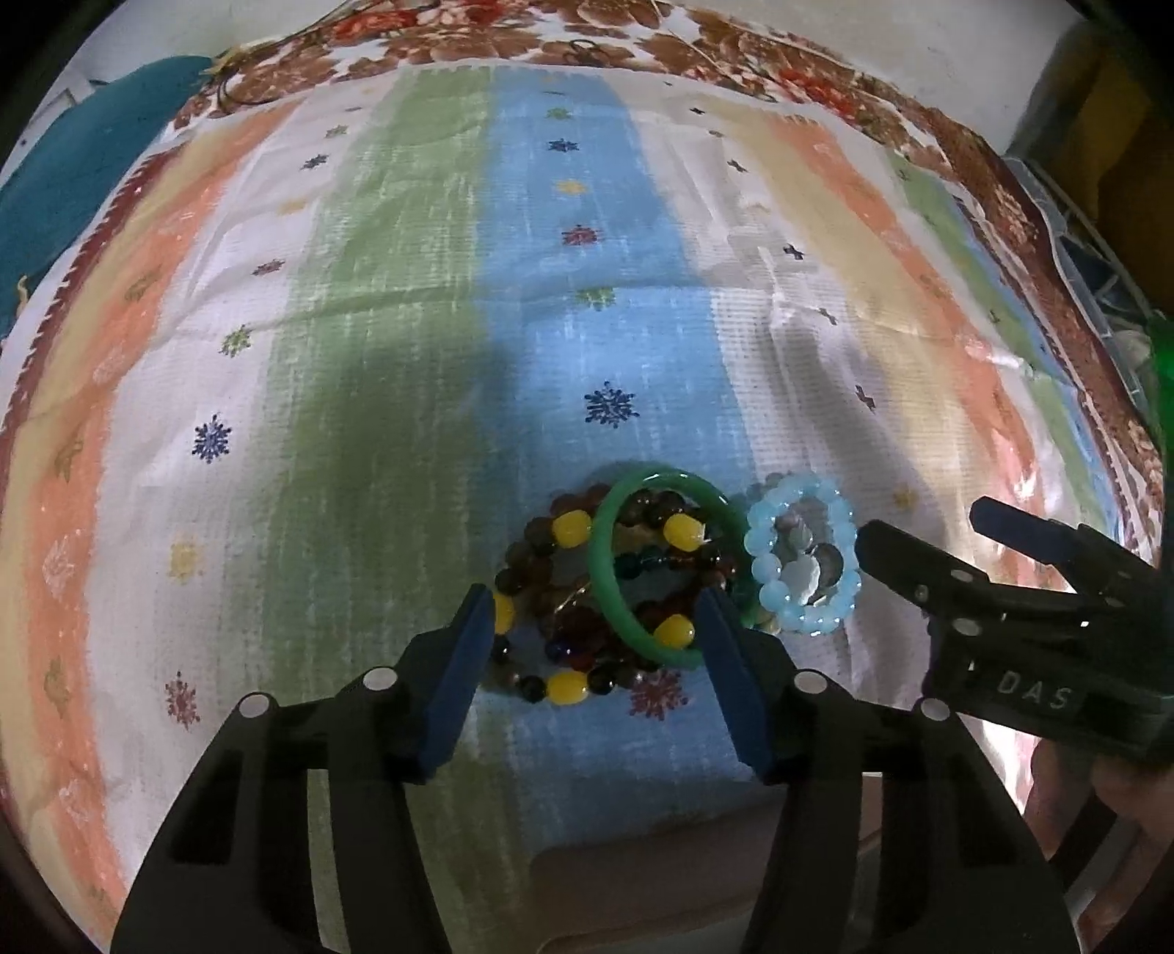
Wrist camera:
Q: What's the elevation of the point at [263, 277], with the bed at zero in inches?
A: 0.0in
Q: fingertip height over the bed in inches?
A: 1.1in
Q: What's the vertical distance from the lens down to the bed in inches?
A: 6.3in
